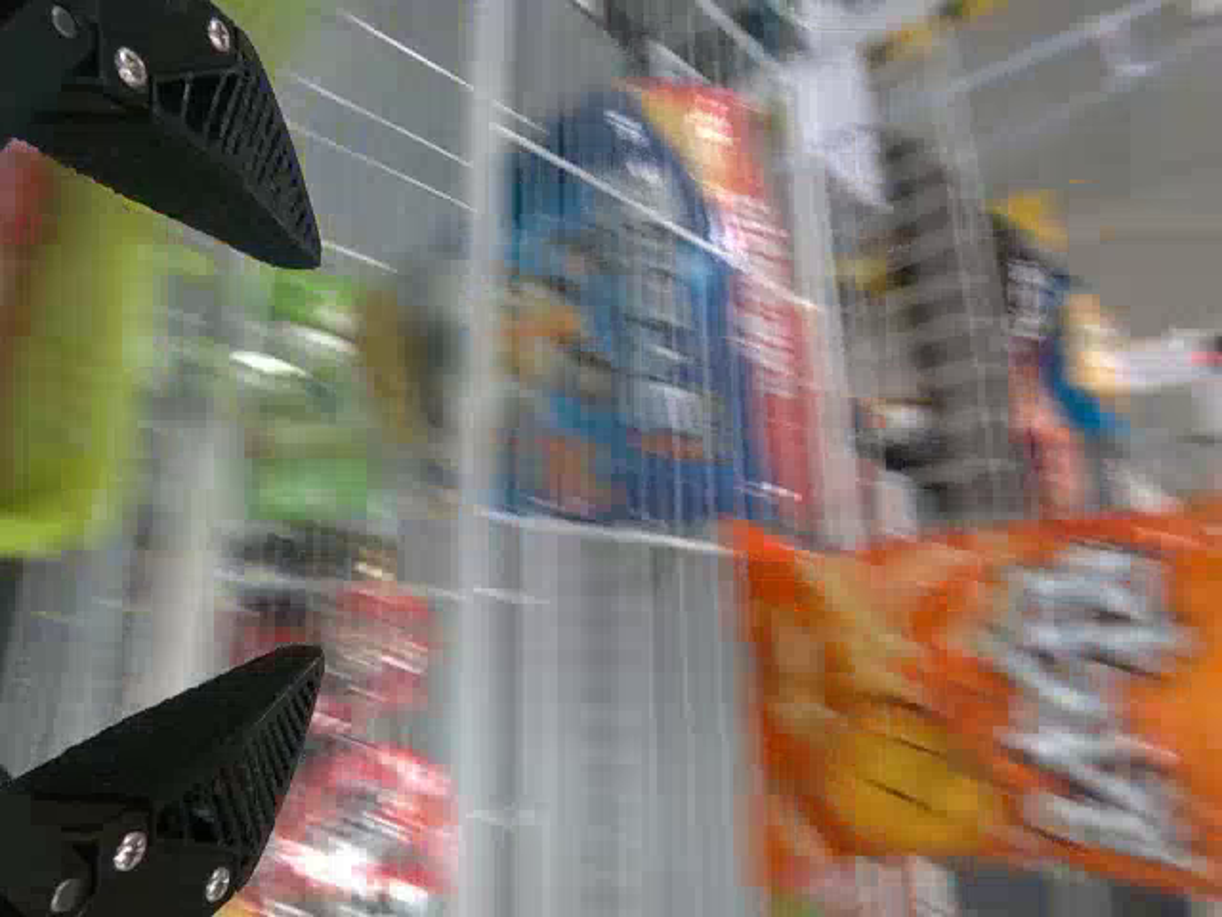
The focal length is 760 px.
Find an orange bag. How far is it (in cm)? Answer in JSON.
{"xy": [999, 692], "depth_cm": 28.6}
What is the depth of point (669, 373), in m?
0.43
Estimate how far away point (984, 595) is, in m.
0.30
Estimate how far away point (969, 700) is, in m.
0.29
